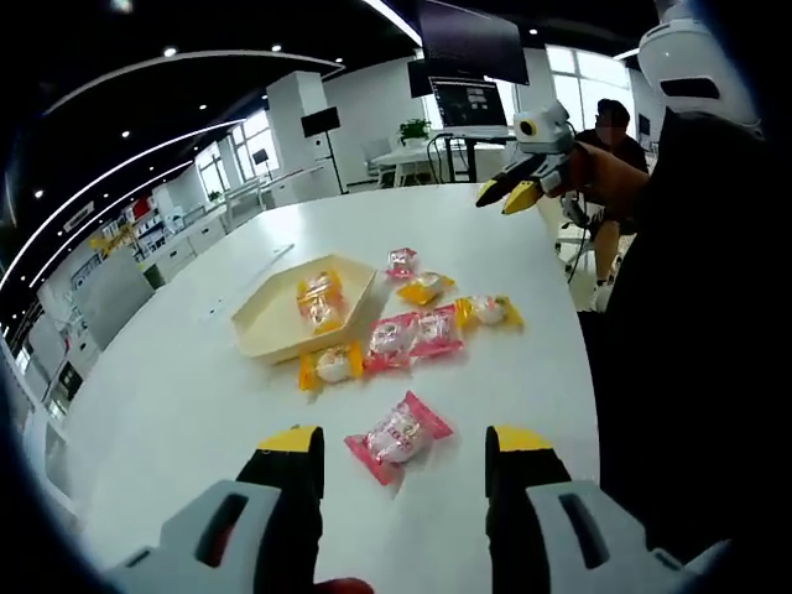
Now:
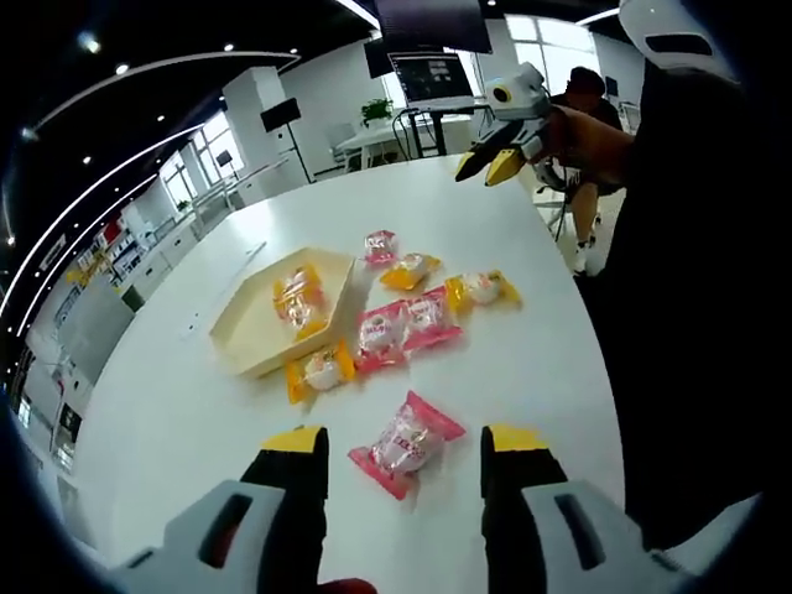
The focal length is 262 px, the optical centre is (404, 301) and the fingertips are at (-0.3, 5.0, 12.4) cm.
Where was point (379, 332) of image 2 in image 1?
[389, 338]
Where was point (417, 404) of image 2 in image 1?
[414, 403]
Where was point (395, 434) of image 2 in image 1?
[389, 425]
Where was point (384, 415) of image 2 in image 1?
[382, 409]
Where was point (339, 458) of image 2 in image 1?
[336, 445]
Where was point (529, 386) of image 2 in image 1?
[518, 402]
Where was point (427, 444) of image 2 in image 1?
[417, 438]
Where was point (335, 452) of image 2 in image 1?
[332, 440]
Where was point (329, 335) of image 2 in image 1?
[344, 335]
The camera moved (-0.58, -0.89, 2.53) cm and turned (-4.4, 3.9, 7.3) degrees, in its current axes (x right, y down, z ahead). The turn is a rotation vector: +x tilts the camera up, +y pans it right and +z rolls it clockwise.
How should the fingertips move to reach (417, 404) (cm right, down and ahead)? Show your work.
Match in image 1: (414, 403)
Lens distortion: small
Corrected for the turn = (414, 403) rotated by (4.4, -3.9, -7.3) degrees = (407, 379)
Parallax in y = 379 − 404 = -25 px
Pixels from centre = 379 − 301 = 78 px
Depth = (focal length × move down − pixels from centre × move ahead) ÷ parallax = (262 × (-0.89) − 78 × 2.53) ÷ (-25) = (-233.18 − 197.34) ÷ (-25) = -430.52 ÷ (-25) = 17.2 cm
Right of the camera ≈ 1.0 cm
Down from the camera ≈ 7.2 cm
From the fingertips = (right, down, depth) − fingertips = (1.0, 7.2, 17.2) − (-0.3, 5.0, 12.4) = (1.3, 2.2, 4.8) cm
Between the fingers? no
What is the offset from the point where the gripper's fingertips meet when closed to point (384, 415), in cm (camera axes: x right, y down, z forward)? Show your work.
Match in image 1: (382, 409)
Lens distortion: small
Corrected for the turn = (382, 409) rotated by (4.4, -3.9, -7.3) degrees = (377, 390)
Parallax in y = 390 − 415 = -25 px
Pixels from centre = 390 − 301 = 89 px
Depth = (focal length × move down − pixels from centre × move ahead) ÷ parallax = (262 × (-0.89) − 89 × 2.53) ÷ (-25) = (-233.18 − 225.17) ÷ (-25) = -458.35 ÷ (-25) = 18.3 cm
Right of the camera ≈ -1.5 cm
Down from the camera ≈ 8.5 cm
From the fingertips = (right, down, depth) − fingertips = (-1.5, 8.5, 18.3) − (-0.3, 5.0, 12.4) = (-1.2, 3.5, 5.9) cm
Between the fingers? no
